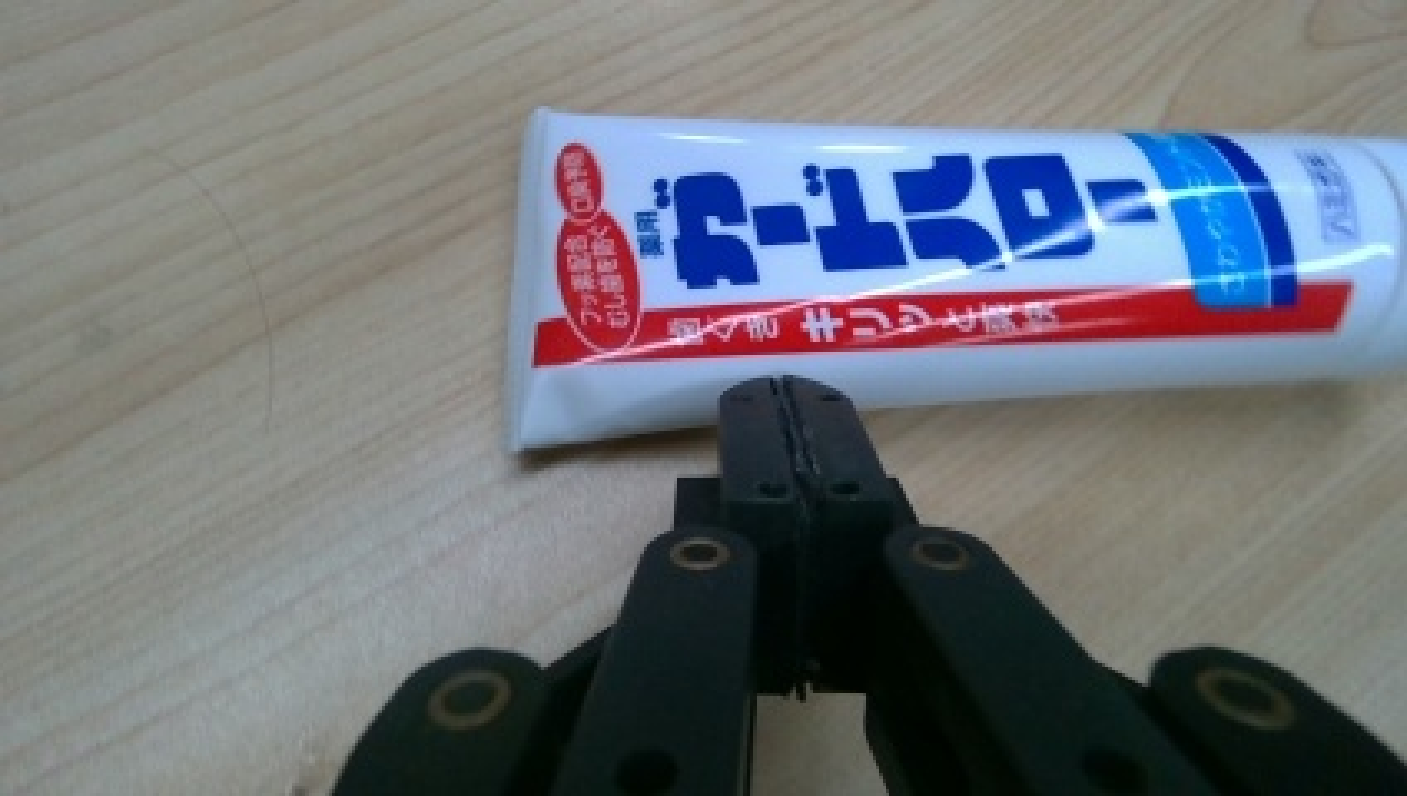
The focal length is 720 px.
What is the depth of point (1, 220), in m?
0.123
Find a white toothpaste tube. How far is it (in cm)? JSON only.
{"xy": [920, 266], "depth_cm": 11.3}
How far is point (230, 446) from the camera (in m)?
0.114
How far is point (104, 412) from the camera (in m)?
0.115
